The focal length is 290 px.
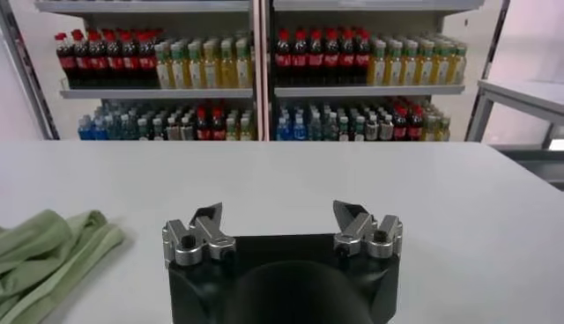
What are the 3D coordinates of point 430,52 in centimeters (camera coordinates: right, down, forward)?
(63.1, -48.1, 124.4)

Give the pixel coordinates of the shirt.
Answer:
(52, 251)

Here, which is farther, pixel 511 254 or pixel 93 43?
pixel 93 43

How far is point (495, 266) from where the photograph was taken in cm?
29.1

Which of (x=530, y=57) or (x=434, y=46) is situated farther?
(x=530, y=57)

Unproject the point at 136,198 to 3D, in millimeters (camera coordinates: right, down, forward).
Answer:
(-198, 47, 381)

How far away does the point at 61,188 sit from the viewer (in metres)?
0.400

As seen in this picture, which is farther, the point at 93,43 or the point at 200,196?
the point at 93,43

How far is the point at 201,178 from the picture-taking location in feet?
1.406

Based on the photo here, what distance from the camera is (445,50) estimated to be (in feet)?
4.076

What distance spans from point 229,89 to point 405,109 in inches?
32.92

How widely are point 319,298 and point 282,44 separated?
1254 millimetres

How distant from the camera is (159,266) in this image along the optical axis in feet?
0.924

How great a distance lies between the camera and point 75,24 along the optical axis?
1648 millimetres

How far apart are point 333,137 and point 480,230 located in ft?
3.515

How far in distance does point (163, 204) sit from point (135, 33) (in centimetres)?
126.9

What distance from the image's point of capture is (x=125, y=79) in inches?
51.68

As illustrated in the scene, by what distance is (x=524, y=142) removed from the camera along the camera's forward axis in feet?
7.344
